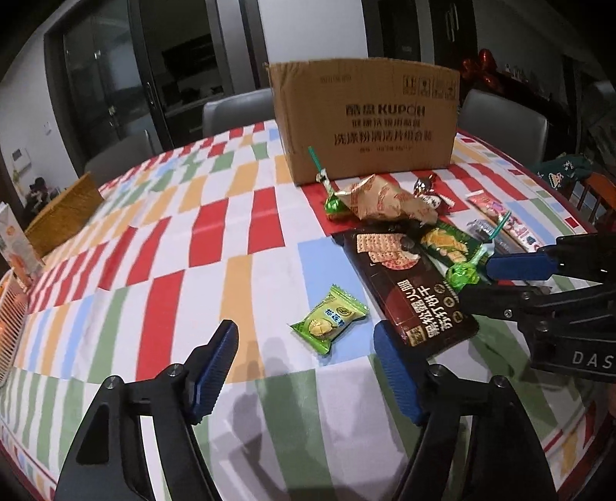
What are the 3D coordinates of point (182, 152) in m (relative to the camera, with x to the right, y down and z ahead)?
(-0.338, -0.302, 0.539)

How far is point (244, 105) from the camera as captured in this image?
654 mm

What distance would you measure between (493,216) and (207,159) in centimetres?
50.2

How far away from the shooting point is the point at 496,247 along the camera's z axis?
0.161m

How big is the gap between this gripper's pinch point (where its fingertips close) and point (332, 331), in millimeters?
18

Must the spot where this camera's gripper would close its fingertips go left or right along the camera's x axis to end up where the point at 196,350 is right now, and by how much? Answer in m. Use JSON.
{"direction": "left", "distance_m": 0.045}

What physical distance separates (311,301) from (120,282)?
0.216m

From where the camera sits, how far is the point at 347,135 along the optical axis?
0.237 m

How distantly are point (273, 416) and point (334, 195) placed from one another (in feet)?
0.554

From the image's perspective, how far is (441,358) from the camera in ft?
0.395

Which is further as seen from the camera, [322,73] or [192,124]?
[192,124]

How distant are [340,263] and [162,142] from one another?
166.6cm

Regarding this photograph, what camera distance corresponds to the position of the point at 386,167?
0.275 meters

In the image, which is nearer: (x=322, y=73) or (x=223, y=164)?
(x=322, y=73)

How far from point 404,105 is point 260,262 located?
238mm

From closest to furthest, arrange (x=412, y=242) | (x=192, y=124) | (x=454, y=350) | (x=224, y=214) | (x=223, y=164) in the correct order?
1. (x=454, y=350)
2. (x=412, y=242)
3. (x=224, y=214)
4. (x=223, y=164)
5. (x=192, y=124)

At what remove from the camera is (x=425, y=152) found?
263 mm

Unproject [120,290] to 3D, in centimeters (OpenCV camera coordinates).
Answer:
(-20.0, 3.1, 19.7)

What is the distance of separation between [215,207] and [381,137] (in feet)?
0.723

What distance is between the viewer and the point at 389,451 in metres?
0.089

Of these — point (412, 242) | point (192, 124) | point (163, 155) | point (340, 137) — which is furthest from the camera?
point (192, 124)

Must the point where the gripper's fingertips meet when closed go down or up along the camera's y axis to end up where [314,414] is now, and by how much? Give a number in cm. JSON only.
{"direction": "down", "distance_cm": 4.9}

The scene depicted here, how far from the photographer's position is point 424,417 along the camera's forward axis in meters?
0.056

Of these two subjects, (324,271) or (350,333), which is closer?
(350,333)

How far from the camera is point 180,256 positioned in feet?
0.719

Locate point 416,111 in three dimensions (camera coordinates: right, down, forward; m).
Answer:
(0.133, -0.180, 0.218)

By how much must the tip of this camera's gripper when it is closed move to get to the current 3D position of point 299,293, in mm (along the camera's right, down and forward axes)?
(-4, -12, 41)
